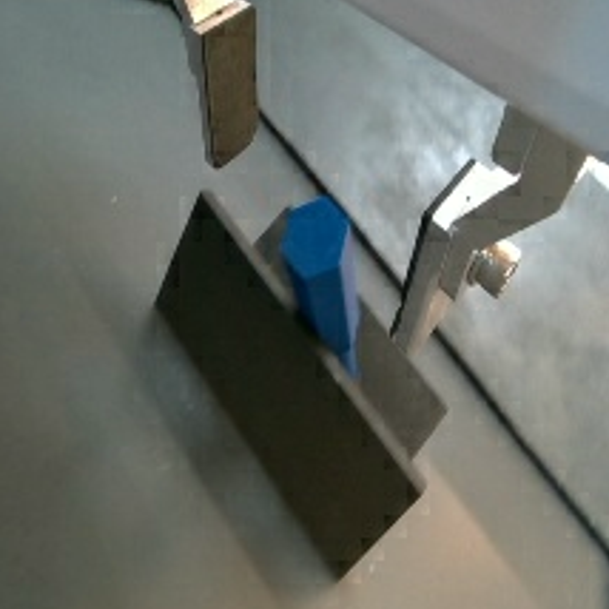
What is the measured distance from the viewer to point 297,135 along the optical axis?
421mm

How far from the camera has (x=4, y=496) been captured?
0.120m

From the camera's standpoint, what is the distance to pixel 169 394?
6.93 inches

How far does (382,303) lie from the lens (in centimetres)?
35.5

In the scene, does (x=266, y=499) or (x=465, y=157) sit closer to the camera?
(x=266, y=499)

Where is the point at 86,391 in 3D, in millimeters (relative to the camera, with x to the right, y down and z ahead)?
(-77, 23, 154)

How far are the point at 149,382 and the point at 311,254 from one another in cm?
8.0

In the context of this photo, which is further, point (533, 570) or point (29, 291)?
point (533, 570)

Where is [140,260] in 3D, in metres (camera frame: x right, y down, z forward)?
(-0.079, -0.016, 0.211)

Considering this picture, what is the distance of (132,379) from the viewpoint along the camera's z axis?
0.169m

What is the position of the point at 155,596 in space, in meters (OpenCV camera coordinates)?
(-0.045, 0.065, 0.129)

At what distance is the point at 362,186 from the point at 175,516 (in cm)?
30.9

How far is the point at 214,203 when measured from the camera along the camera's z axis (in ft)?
0.588

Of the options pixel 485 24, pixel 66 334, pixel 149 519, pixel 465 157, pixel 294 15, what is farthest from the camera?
pixel 294 15

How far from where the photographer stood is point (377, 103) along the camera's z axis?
1.416 feet

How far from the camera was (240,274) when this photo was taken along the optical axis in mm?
174

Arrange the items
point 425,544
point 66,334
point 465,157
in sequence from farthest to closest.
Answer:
point 465,157, point 425,544, point 66,334

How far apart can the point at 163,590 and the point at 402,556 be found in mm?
116

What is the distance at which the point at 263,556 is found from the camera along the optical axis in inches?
6.31

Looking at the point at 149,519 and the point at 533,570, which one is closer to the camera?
the point at 149,519

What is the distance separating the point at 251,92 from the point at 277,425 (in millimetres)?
94

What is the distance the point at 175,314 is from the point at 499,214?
14.1 centimetres

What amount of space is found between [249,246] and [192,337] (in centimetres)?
4.2
